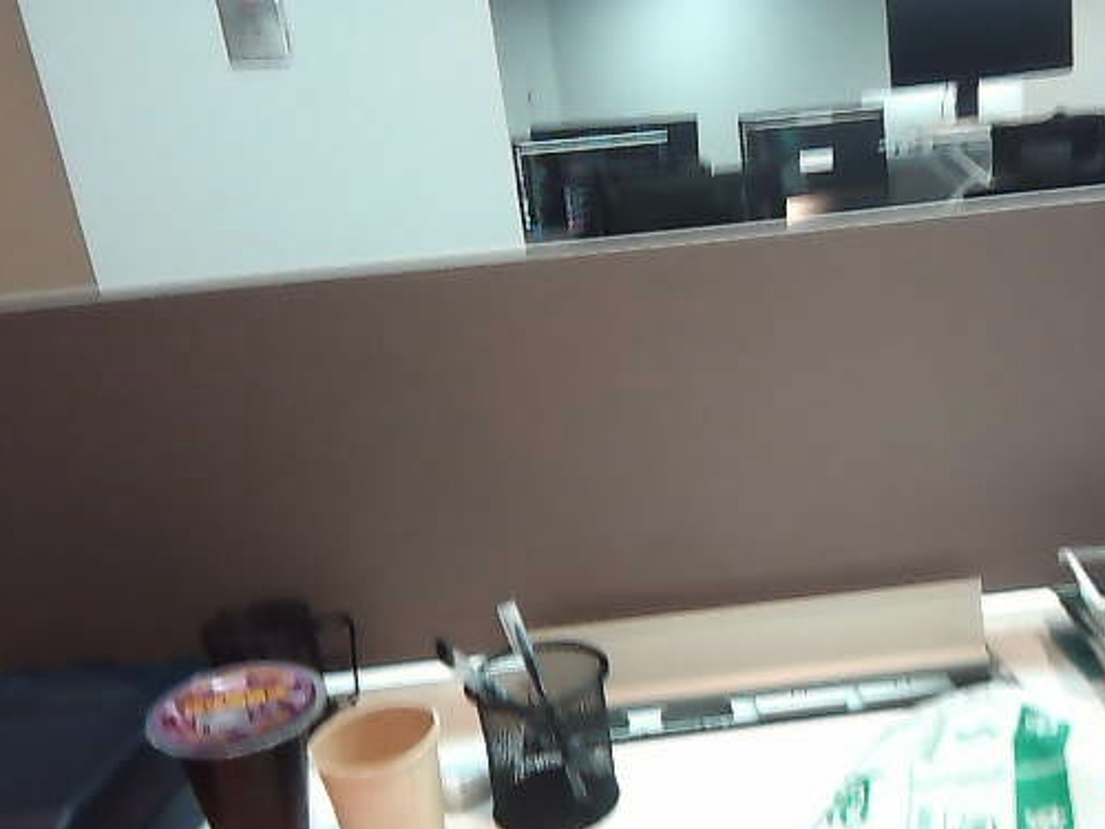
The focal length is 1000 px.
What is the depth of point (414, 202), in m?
2.181
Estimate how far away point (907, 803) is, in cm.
40.0
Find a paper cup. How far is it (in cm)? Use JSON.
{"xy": [374, 757], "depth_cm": 60.7}
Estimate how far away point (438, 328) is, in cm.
72.4
